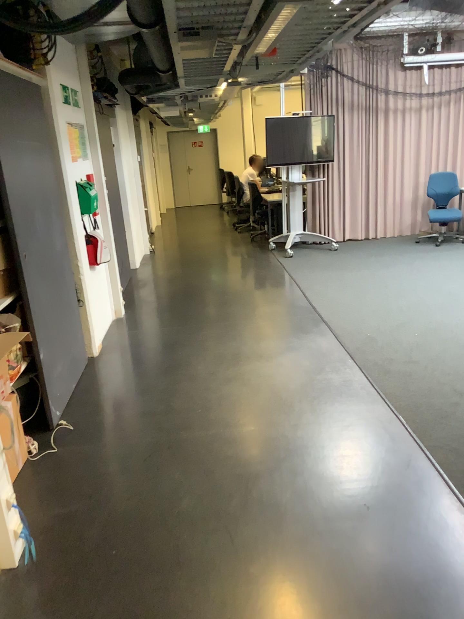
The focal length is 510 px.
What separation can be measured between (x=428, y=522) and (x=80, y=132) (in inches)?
150

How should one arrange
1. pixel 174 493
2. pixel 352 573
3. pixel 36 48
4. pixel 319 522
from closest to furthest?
pixel 352 573
pixel 319 522
pixel 174 493
pixel 36 48

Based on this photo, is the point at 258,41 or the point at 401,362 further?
the point at 401,362

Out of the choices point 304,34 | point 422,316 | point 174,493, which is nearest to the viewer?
point 174,493

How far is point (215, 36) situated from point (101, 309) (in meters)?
2.69

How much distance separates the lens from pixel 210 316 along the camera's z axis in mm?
4926

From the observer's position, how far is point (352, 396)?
127 inches

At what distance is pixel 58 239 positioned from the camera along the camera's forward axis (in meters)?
3.50

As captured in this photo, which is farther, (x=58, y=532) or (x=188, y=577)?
(x=58, y=532)

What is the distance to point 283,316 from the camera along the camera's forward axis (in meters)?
4.77

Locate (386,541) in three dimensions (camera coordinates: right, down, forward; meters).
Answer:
(0.63, 0.96, 2.06)

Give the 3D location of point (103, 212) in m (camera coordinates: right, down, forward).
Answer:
(-1.18, -0.84, 4.77)

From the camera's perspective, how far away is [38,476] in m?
2.65

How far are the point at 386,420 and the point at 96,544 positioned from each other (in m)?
1.67

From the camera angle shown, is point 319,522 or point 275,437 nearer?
point 319,522

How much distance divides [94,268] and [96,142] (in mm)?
1211

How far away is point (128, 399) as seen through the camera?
11.1ft

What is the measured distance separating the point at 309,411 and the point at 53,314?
1748 millimetres

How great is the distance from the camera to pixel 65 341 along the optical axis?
3.41 metres

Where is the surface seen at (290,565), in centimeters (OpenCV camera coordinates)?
(23, 101, 198)

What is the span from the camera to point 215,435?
2.90m

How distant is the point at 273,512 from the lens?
7.41 feet

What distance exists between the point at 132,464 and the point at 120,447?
0.19 meters
